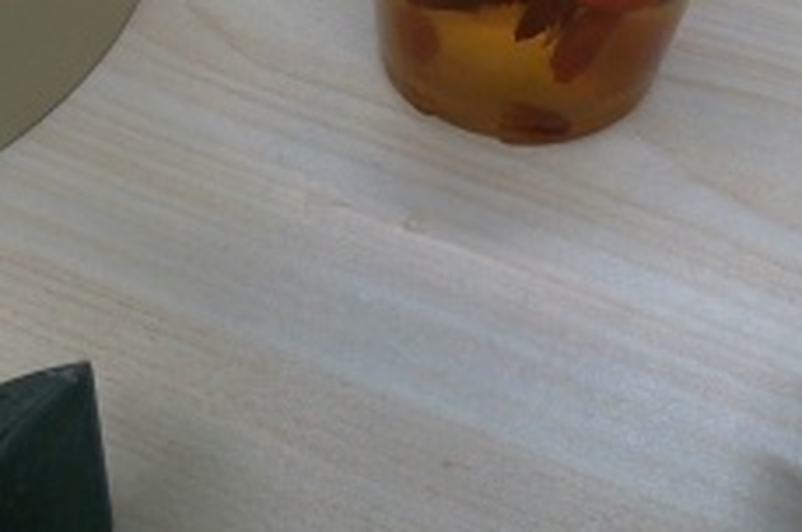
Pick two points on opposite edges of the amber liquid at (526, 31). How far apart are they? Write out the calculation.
Physical size ≈ 4.4 cm
Edges: (378, 30), (669, 33)
Apparent size = √((669 − 378)² + (33 − 30)²) = 291 px
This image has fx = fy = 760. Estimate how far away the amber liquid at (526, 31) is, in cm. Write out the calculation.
Distance from the camera = focal length × physical size ÷ apparent size = 760 × 4.4 ÷ 291 = 11.5 cm
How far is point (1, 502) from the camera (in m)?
0.063
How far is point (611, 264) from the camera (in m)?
0.114
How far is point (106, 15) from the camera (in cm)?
13.3
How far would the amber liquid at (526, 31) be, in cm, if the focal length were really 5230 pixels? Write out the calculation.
Distance from the camera = focal length × physical size ÷ apparent size = 5230 × 4.4 ÷ 291 = 79.1 cm
